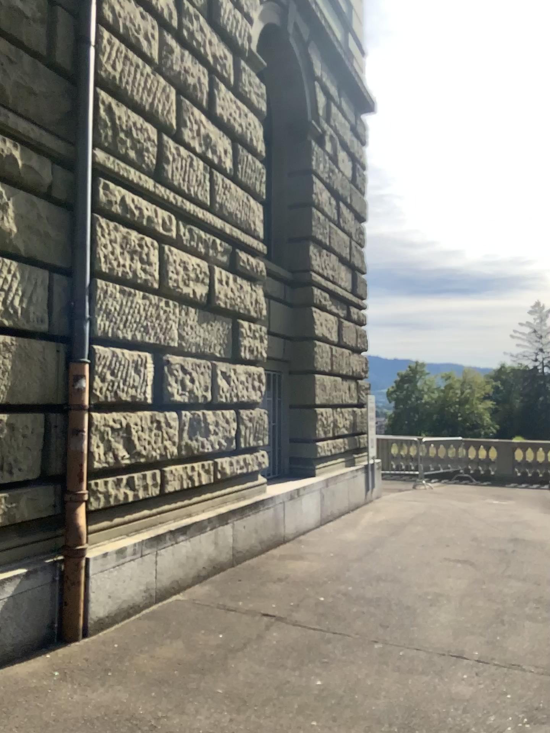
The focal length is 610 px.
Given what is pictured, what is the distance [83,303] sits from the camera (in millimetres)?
4516

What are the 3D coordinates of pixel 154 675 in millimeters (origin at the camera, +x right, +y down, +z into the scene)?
(-714, 1903, 3627)

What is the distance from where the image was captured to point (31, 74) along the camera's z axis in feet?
14.1

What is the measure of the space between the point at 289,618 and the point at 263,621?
8.0 inches

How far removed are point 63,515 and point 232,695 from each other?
5.47 feet

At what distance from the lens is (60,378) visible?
4.32 meters

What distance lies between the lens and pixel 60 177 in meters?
4.53

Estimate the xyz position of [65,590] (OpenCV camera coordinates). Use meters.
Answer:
(-1.43, 1.59, 4.15)

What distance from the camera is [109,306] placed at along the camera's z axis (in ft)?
15.8

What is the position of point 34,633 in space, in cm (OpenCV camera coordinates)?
(-156, 179, 394)

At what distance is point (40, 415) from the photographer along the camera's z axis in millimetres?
4176

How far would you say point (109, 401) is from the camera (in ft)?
15.5

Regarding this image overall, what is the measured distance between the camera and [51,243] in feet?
14.3

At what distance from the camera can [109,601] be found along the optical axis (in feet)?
14.4

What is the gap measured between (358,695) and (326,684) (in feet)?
0.69
